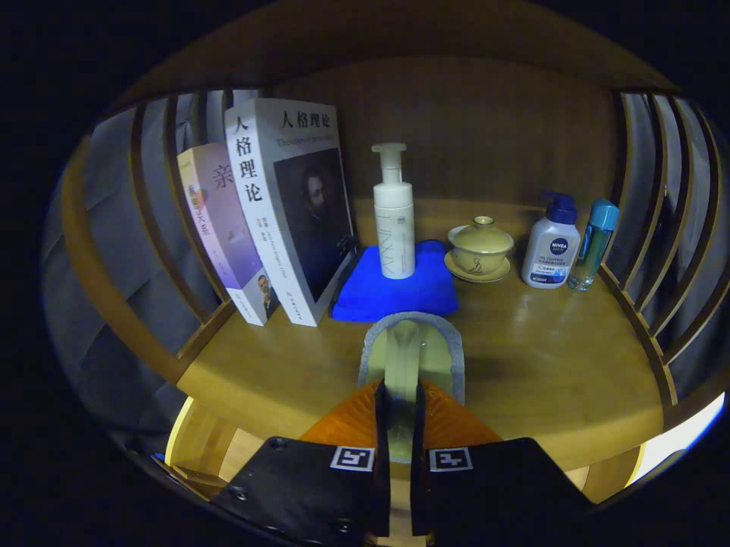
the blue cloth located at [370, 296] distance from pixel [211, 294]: 209 mm
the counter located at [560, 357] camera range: 171 mm
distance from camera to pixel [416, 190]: 321 mm
